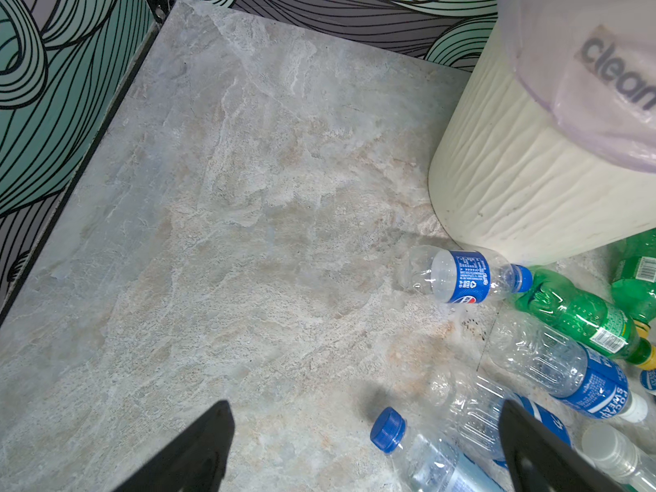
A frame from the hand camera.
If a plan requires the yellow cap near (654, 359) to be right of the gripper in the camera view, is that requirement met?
yes
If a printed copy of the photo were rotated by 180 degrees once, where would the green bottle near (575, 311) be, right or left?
left
